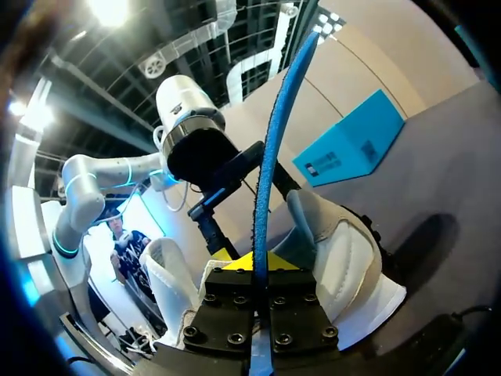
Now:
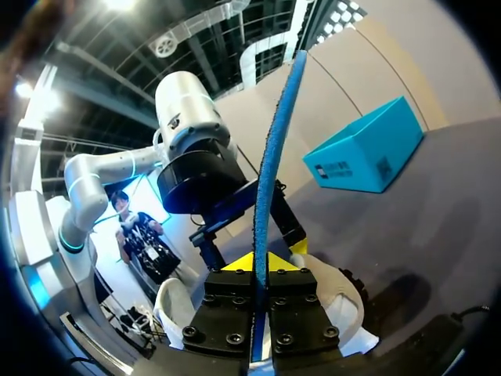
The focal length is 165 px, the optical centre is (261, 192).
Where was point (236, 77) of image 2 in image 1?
[223, 98]
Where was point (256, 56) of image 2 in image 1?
[242, 75]
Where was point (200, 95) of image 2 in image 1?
[198, 90]
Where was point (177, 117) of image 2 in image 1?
[179, 105]
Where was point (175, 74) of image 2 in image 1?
[173, 77]
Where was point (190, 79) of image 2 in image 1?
[188, 80]
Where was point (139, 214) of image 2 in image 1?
[133, 232]
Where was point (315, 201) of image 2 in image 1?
hidden
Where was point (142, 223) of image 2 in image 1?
[136, 241]
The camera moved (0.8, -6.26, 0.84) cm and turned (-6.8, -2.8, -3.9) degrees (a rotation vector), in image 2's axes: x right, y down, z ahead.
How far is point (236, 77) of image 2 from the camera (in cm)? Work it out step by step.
Match in image 1: (223, 98)
Lens distortion: too large to triangulate
Depth ~ 486.3 cm
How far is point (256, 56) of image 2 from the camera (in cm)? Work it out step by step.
Match in image 1: (242, 75)
Lens distortion: too large to triangulate
Depth ~ 418.4 cm
